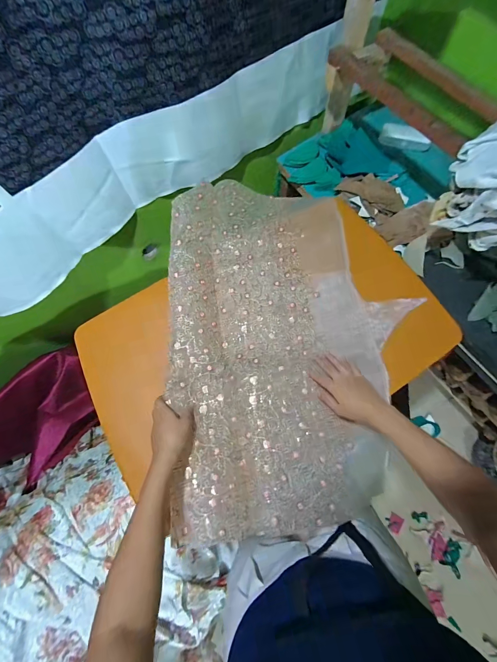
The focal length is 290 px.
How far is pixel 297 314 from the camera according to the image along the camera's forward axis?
2.079 ft

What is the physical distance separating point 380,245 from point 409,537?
3.758ft

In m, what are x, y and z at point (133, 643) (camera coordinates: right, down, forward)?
(-0.110, 0.297, 0.271)

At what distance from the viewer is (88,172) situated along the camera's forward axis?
677mm

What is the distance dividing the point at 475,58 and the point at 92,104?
1020mm

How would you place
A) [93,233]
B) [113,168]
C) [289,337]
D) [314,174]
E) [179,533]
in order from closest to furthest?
1. [179,533]
2. [289,337]
3. [113,168]
4. [93,233]
5. [314,174]

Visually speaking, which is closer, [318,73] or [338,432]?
[338,432]

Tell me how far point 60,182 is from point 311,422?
2.464ft

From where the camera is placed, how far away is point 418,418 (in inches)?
48.49

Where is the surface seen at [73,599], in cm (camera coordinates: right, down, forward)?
(-33.4, 51.3, 54.5)

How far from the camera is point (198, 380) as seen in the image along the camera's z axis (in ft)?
1.877

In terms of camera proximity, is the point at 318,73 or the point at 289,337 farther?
the point at 318,73

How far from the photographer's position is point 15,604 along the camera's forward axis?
0.550 meters

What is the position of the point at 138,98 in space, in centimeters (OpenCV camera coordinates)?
(-24.0, -50.9, 62.6)

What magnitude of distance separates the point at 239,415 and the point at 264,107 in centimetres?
84.3

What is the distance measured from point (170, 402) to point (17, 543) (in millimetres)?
480

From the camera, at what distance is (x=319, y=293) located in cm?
64.5

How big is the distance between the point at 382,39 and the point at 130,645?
4.162 feet

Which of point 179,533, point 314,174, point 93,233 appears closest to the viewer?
point 179,533

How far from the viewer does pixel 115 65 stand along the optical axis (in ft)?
1.839

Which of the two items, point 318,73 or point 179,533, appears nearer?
point 179,533

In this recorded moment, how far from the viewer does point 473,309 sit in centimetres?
71.0

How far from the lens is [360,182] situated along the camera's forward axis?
865mm
